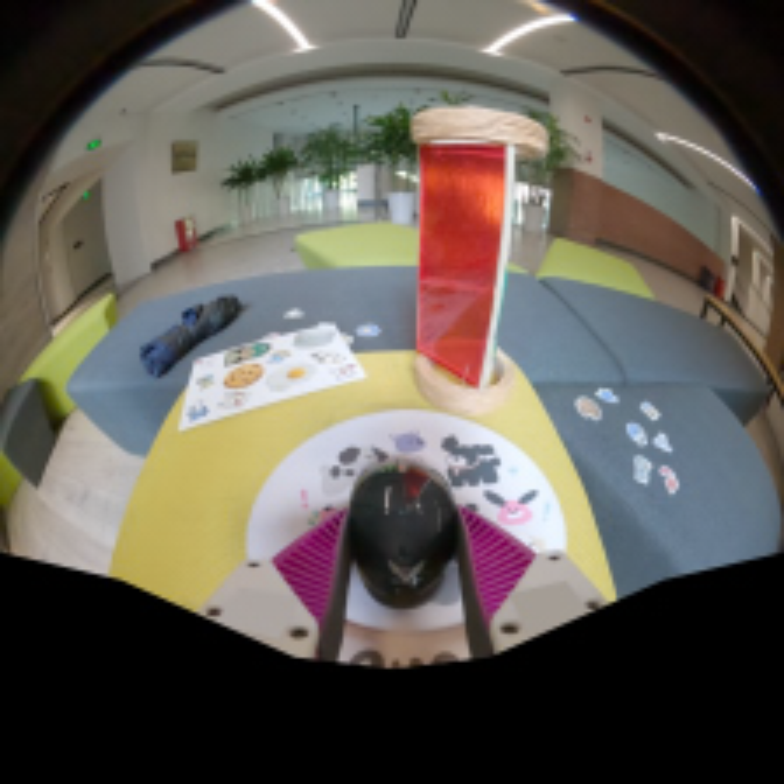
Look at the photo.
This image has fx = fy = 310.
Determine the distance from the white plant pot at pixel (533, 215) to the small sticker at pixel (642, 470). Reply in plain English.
Between the white plant pot at pixel (533, 215) and the small sticker at pixel (642, 470), the distance is 4837mm.

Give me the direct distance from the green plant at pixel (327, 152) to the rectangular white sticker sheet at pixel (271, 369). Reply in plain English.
The green plant at pixel (327, 152) and the rectangular white sticker sheet at pixel (271, 369) are 6167mm apart.

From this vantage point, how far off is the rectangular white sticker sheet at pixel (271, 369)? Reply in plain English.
The rectangular white sticker sheet at pixel (271, 369) appears at a camera distance of 341mm.

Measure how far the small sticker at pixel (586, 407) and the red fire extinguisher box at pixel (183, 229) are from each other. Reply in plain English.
The 3D distance between the small sticker at pixel (586, 407) and the red fire extinguisher box at pixel (183, 229) comes to 5642mm.

